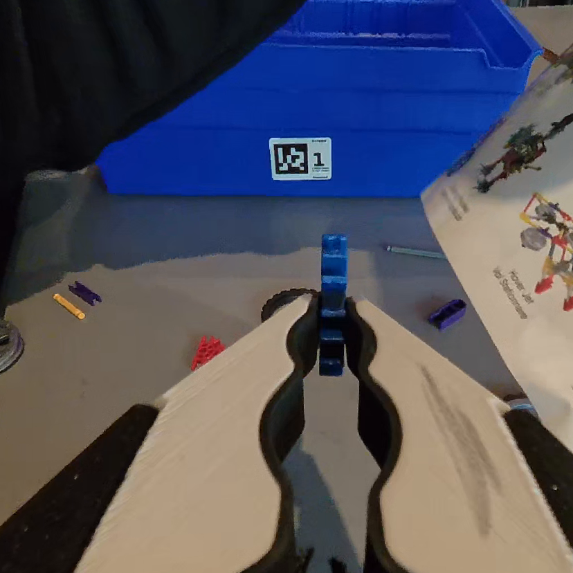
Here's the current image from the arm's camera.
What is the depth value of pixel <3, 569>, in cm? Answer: Roughly 6.8 cm from the viewpoint.
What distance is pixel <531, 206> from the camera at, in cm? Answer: The depth is 17.0 cm.
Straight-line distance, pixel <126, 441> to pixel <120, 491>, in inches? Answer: My estimate is 0.4 in.
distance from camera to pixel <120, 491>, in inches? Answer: The depth is 3.1 in.
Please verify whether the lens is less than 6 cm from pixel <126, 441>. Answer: no
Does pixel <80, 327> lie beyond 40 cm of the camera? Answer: no
